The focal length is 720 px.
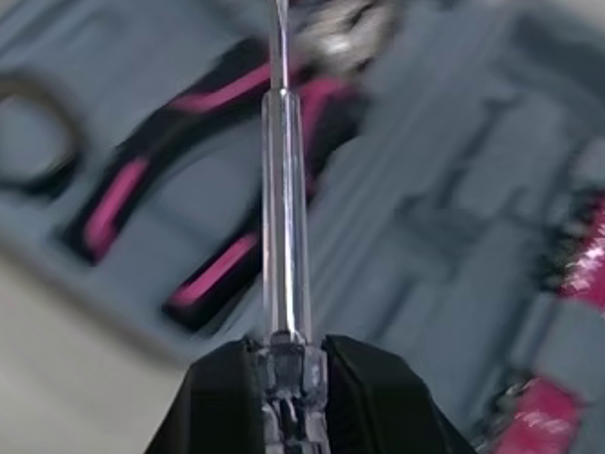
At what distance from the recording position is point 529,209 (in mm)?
251

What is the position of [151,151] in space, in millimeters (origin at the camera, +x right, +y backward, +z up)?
(-44, -210, 22)

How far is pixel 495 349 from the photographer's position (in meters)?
0.222

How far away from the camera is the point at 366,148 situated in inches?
9.47

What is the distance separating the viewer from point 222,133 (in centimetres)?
22.3

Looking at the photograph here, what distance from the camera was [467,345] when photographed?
8.59 inches

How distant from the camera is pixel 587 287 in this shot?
0.793ft

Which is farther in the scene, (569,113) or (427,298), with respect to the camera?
(569,113)

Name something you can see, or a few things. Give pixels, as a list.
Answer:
- clear-handled screwdriver (278, 171)

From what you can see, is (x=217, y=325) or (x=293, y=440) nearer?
(x=293, y=440)

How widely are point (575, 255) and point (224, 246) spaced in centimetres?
12.0

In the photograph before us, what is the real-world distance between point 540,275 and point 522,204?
0.026 m

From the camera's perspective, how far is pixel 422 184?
24.1cm

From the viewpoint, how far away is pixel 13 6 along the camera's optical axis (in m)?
0.225

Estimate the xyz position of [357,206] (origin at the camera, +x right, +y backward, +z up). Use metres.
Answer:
(0.017, -0.228, 0.006)

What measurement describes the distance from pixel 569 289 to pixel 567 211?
0.031 metres

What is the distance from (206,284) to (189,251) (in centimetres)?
1.4

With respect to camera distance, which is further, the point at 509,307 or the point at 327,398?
the point at 509,307
